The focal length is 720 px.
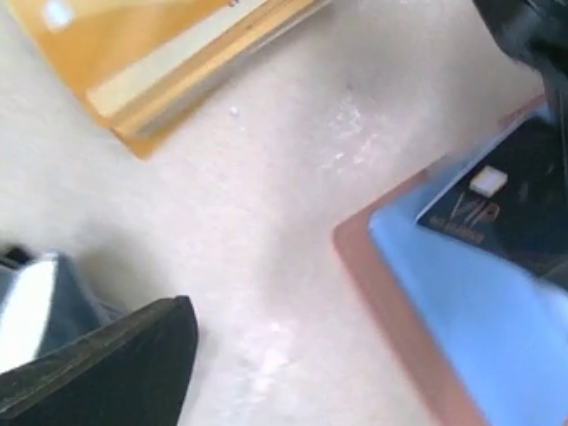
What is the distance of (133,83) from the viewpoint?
0.842 feet

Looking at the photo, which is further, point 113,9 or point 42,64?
point 42,64

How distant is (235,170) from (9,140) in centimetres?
8.4

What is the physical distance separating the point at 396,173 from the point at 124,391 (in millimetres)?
169

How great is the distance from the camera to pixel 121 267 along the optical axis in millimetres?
291

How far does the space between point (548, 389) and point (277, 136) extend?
13.6 centimetres

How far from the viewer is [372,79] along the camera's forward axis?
272 millimetres

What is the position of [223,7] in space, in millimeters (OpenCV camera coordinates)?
(-19, -69, 250)

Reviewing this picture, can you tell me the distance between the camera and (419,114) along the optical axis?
27.0 centimetres

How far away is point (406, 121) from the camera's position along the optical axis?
27.1cm

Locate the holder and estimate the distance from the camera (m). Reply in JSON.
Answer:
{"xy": [511, 339], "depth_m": 0.236}

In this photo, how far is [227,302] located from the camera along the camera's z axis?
285mm

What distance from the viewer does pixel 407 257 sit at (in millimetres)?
229

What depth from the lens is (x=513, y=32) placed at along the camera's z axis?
0.445 ft

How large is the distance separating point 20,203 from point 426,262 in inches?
6.18

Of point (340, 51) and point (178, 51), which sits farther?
point (340, 51)

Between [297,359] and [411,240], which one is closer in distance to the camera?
[411,240]

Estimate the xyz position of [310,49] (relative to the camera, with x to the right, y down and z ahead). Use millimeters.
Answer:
(11, -62, 275)
